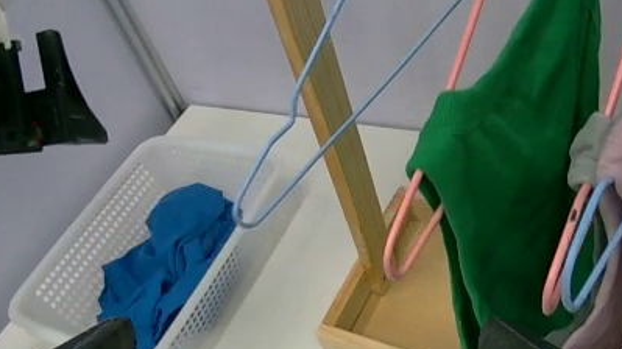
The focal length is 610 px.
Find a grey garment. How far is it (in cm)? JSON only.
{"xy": [583, 153], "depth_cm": 29.9}
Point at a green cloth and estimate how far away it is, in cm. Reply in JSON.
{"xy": [490, 153], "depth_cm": 35.1}
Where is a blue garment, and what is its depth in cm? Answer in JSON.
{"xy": [151, 281], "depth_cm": 79.9}
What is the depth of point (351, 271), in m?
0.730
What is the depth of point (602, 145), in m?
0.282
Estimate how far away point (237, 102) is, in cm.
108.7
